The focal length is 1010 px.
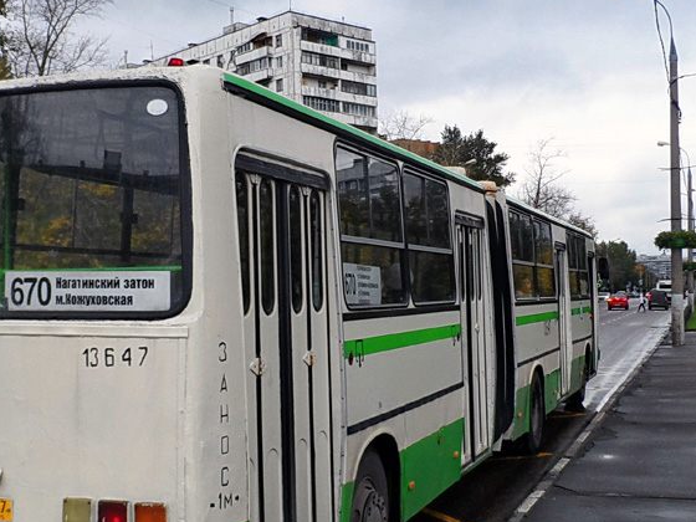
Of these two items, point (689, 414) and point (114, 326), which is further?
point (689, 414)

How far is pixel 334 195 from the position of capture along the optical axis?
5618mm

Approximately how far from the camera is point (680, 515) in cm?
868

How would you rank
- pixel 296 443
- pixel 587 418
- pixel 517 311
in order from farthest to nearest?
1. pixel 587 418
2. pixel 517 311
3. pixel 296 443

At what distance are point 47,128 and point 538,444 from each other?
8776mm

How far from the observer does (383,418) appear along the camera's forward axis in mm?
6155

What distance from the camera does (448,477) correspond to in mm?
7783

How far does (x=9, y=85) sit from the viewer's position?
469 centimetres

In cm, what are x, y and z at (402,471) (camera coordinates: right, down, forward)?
(34, 135, 653)

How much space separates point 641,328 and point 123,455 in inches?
1778

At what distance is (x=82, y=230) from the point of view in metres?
4.41

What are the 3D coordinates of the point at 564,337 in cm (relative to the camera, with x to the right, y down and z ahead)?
(289, 102, 1378)

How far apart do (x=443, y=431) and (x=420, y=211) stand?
1663 millimetres

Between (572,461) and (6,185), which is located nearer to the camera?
(6,185)

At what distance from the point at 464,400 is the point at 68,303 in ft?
15.5

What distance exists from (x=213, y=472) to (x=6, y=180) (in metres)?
1.71

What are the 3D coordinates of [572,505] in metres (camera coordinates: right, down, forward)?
(1.96, 2.14, 9.04)

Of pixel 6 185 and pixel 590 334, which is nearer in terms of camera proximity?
pixel 6 185

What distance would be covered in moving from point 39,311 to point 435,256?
3.89m

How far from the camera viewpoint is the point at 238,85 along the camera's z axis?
4.54 m

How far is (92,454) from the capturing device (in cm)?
416

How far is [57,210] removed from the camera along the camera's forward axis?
14.7 feet

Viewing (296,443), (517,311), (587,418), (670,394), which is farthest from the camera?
(670,394)
